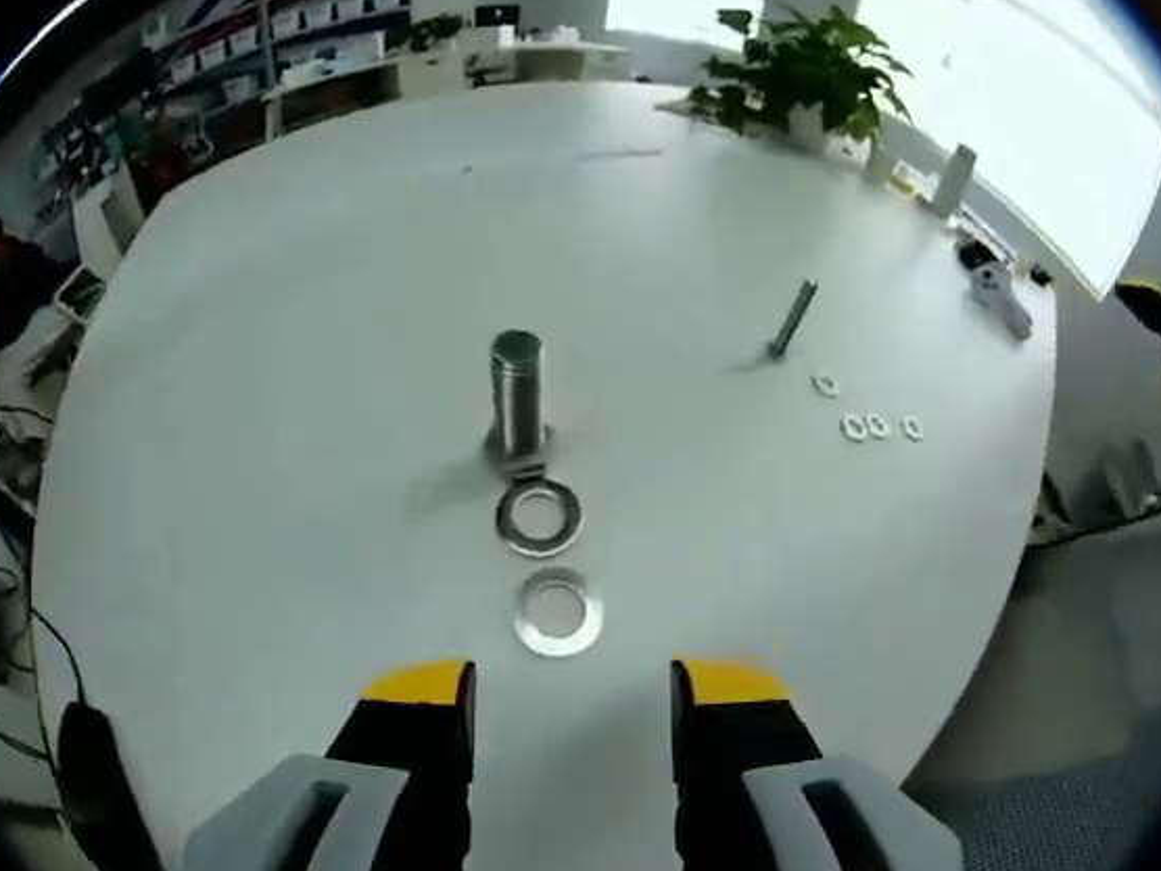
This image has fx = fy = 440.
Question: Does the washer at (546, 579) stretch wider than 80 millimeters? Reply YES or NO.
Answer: NO

